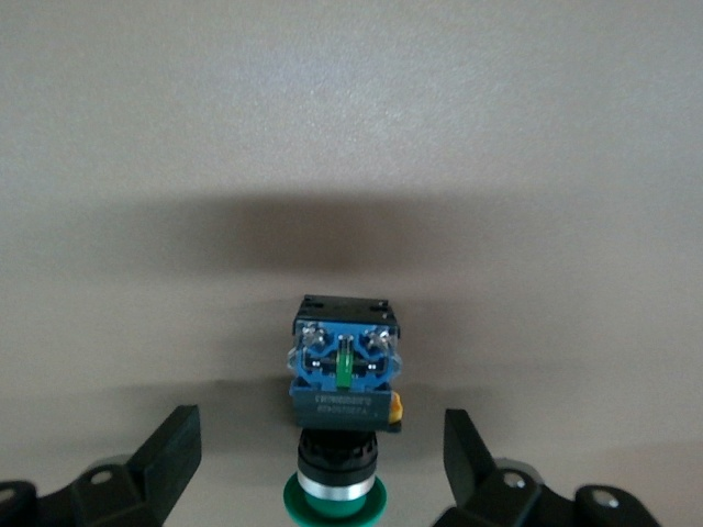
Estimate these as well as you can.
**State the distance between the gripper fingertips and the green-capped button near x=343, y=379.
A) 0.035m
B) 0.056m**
A

